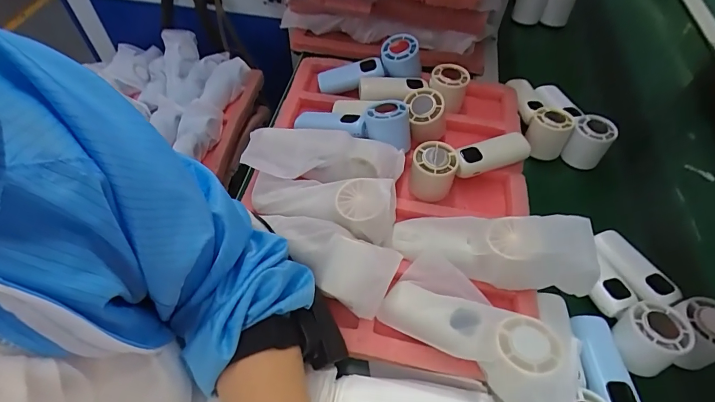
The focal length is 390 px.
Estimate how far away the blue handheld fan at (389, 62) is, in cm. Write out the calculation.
Endpoints: (317, 75), (419, 55)
Actual span ≈ 15.4 cm
Apparent span = √((419 − 317)² + (75 − 55)²) = 104 px
Depth = focal length × actual span / apparent span = 390 × 15.4 / 104 = 57.8 cm
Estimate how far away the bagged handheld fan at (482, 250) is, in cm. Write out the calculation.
Endpoints: (391, 243), (597, 257)
Actual span ≈ 21.2 cm
Apparent span = √((597 − 391)² + (257 − 243)²) = 206 px
Depth = focal length × actual span / apparent span = 390 × 21.2 / 206 = 40.1 cm
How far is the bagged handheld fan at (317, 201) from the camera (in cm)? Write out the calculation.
Endpoints: (251, 205), (395, 212)
Actual span ≈ 15.5 cm
Apparent span = √((395 − 251)² + (212 − 205)²) = 144 px
Depth = focal length × actual span / apparent span = 390 × 15.5 / 144 = 42.0 cm
